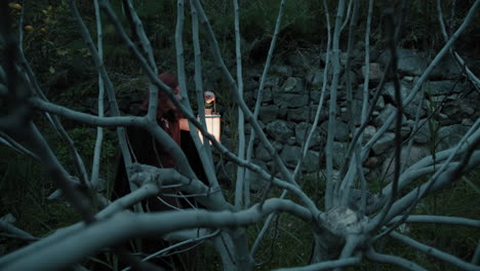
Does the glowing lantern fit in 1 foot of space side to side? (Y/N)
Y.

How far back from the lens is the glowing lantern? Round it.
Approx. 11 feet.

